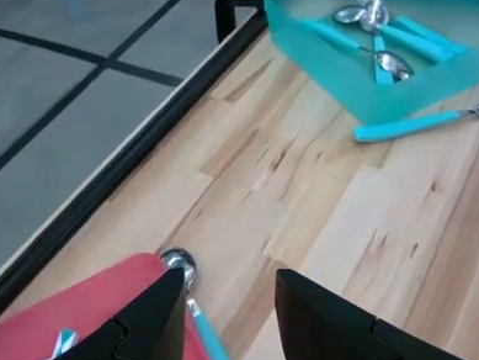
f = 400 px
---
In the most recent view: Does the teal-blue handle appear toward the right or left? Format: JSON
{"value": "right"}

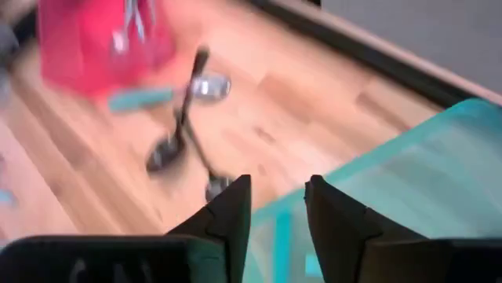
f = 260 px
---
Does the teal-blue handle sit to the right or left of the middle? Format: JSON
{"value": "left"}

